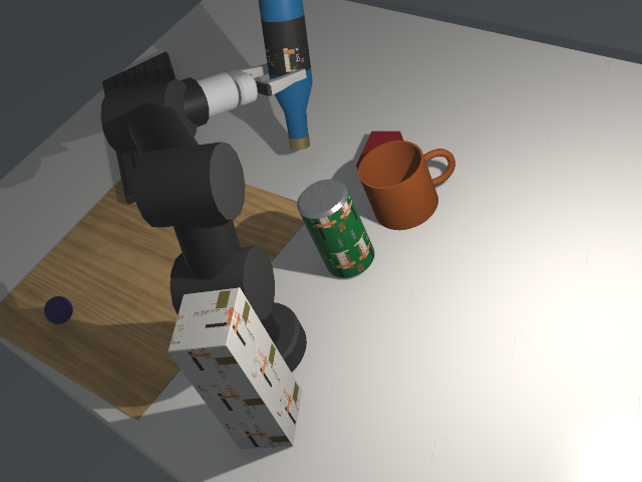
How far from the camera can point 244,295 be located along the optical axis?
1.027m

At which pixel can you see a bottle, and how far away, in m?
(288, 60), 1.328 m

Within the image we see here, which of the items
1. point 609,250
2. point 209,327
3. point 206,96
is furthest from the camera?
point 206,96

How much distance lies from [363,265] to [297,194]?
0.203 meters

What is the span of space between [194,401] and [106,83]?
29.77 inches

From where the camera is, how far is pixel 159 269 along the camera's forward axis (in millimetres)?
1378

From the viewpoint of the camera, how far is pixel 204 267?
107.3 centimetres

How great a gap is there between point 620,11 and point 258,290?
1695mm

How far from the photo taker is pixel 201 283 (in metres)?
1.082

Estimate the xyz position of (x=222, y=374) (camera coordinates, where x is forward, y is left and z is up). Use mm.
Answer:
(1009, 103, -138)

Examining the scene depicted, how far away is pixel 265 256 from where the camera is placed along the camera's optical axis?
1.123 meters

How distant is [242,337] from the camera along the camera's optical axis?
1008mm

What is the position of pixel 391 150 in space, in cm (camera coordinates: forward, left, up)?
(128.5, -9.3, 12.0)

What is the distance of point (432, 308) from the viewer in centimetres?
117.1

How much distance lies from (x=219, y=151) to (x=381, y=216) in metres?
0.310

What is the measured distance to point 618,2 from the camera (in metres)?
2.468

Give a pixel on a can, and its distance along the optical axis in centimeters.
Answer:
[336, 228], 118.1 centimeters

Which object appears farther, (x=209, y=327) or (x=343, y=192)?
(x=343, y=192)

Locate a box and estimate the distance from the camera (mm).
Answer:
(236, 369), 999 mm

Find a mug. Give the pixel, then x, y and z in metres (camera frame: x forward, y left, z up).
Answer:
(407, 195), at (1.232, -0.110, 0.058)

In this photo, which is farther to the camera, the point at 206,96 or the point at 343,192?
the point at 206,96
